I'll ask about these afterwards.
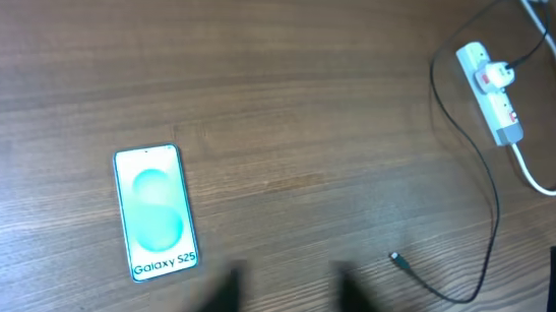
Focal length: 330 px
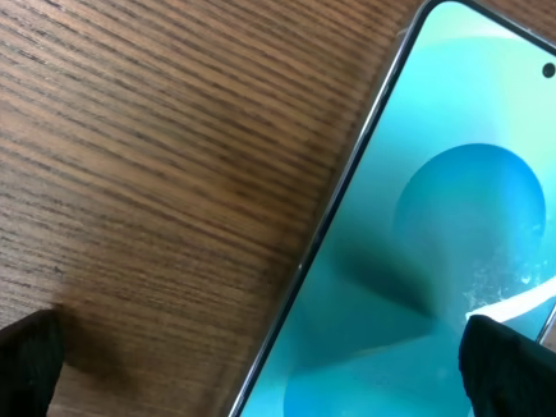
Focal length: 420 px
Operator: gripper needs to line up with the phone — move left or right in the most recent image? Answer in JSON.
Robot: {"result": "right"}
